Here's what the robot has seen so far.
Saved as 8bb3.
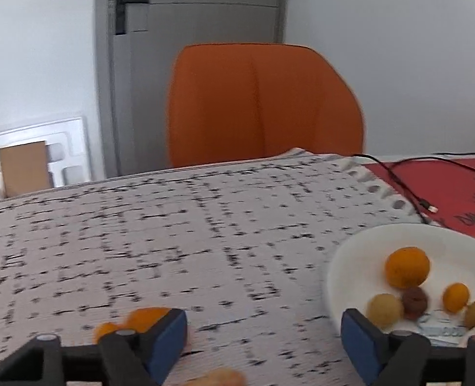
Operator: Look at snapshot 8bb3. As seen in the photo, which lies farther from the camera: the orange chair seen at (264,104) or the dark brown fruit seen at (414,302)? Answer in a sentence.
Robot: The orange chair is farther.
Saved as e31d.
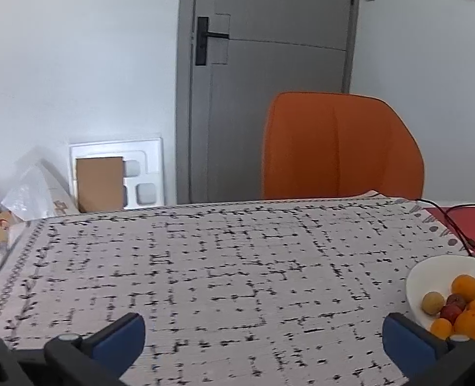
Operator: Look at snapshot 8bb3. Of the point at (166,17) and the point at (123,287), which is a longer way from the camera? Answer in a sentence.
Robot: The point at (166,17) is farther.
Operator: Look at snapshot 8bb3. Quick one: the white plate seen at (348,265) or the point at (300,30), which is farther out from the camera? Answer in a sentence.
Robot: The farther one is the point at (300,30).
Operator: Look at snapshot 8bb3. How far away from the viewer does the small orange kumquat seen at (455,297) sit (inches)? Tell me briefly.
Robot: 9.7 inches.
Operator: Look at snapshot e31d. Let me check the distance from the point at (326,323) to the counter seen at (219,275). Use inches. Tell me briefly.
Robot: approx 5.3 inches
